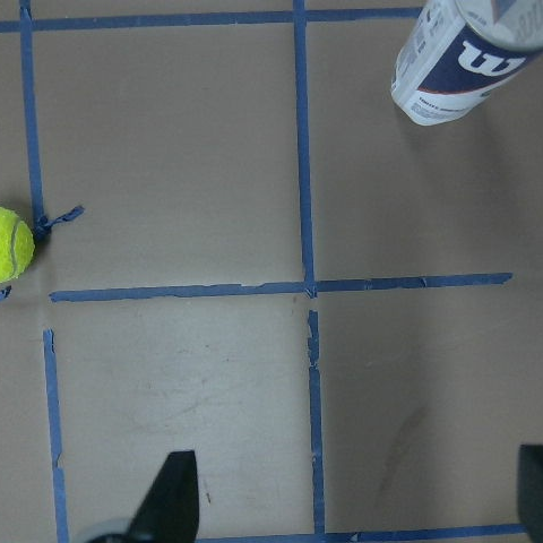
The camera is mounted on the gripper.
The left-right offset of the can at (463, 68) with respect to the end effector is 0.08 m to the right.
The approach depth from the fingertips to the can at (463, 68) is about 0.17 m.
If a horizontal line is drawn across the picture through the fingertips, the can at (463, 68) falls above it.
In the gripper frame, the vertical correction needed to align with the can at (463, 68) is 0.16 m up.
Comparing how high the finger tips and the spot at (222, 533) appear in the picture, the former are higher.
